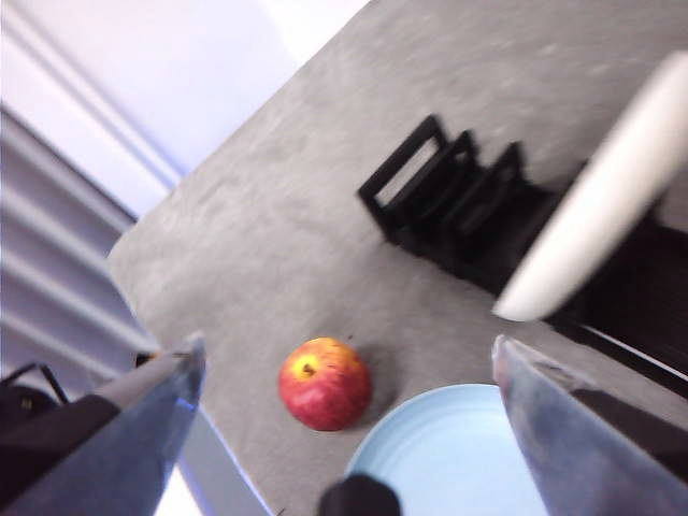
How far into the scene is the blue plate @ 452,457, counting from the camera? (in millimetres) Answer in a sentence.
The distance between the lens and the blue plate @ 452,457 is 359 millimetres.

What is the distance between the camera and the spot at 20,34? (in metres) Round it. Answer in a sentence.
The camera sees the spot at 20,34 at a depth of 0.89 metres.

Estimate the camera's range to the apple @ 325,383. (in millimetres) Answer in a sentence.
The apple @ 325,383 is at a depth of 376 millimetres.

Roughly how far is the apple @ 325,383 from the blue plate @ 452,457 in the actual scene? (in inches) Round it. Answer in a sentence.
Measured point to point, the apple @ 325,383 and the blue plate @ 452,457 are 4 inches apart.

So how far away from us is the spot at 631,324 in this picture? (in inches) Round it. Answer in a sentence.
The spot at 631,324 lies at roughly 14 inches from the camera.

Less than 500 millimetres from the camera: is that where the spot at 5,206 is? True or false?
false

